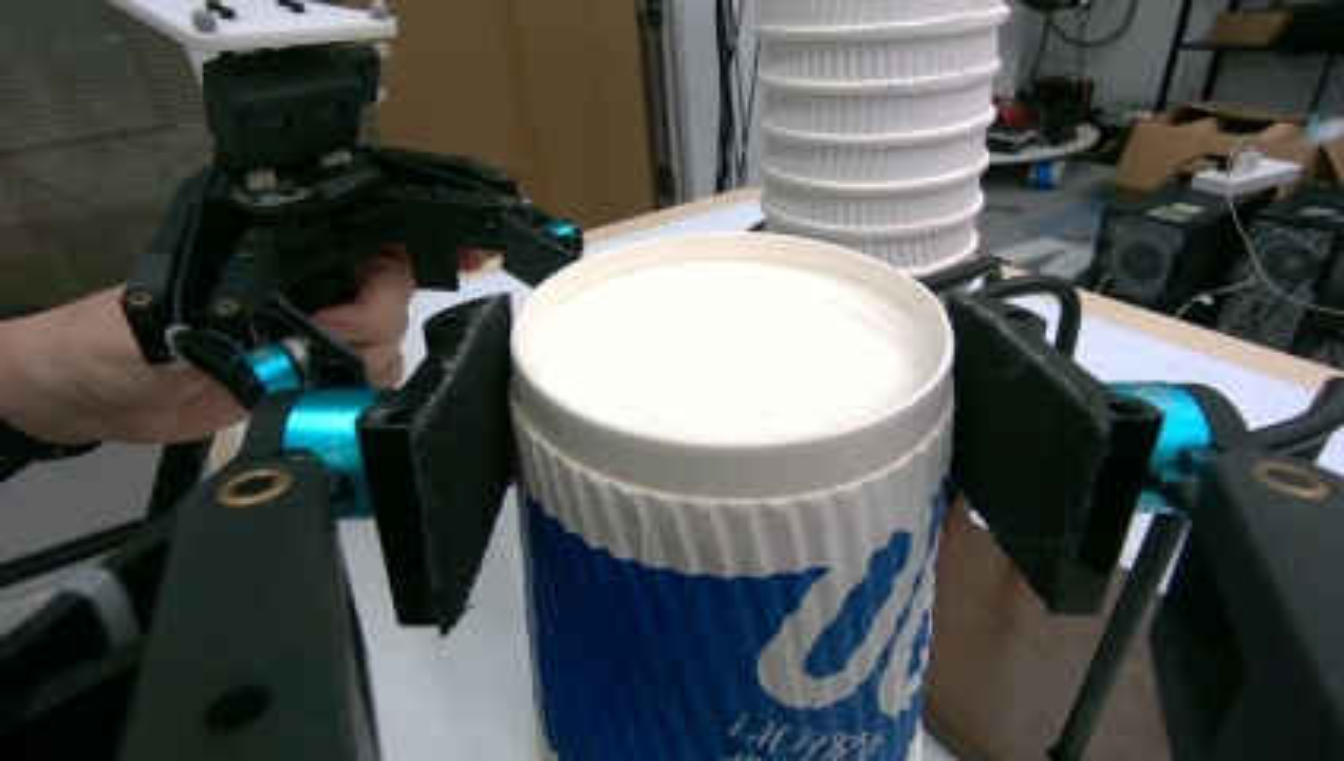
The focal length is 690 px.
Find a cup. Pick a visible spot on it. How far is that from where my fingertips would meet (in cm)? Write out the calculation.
Where the fingertips would meet: at (726, 420), depth ≈ 11.2 cm
Cup: at (733, 356), depth ≈ 8.7 cm
Ahead = object depth - fingertip depth = 8.7 - 11.2 = -2.5 cm
Right of the fingertips ≈ -0.1 cm
Down from the fingertips ≈ -0.9 cm
Straight-line distance = √(ahead² + right² + down²) = √((-2.5)² + (-0.1)² + (-0.9)²) = 2.7 cm
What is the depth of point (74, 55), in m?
1.87
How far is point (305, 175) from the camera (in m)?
0.24
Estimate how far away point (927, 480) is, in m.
0.08
